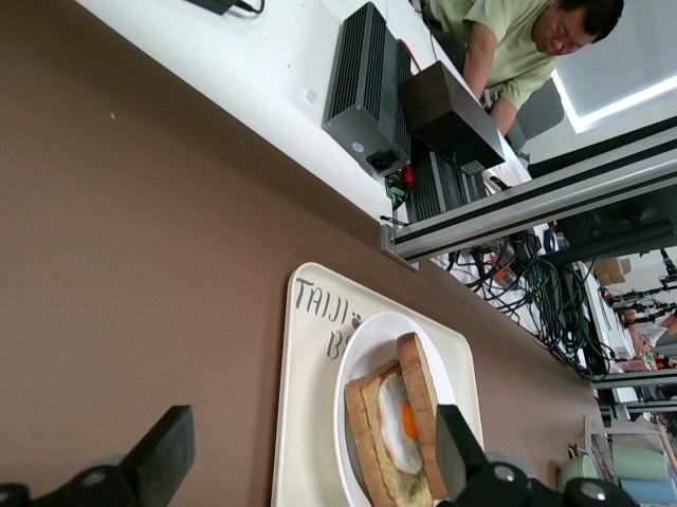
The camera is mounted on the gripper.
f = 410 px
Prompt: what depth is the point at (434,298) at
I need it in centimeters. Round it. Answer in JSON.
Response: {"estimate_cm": 62}

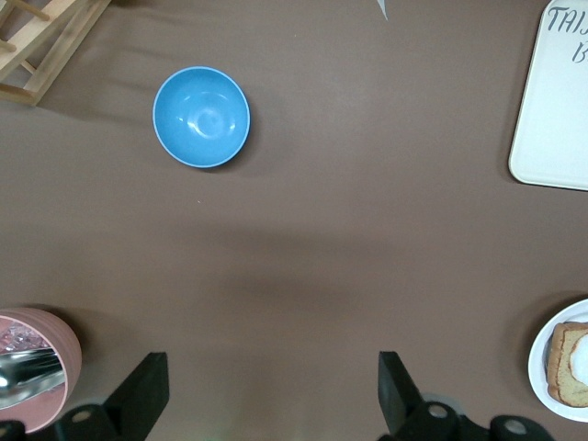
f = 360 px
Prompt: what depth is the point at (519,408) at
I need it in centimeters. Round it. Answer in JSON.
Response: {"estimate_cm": 62}

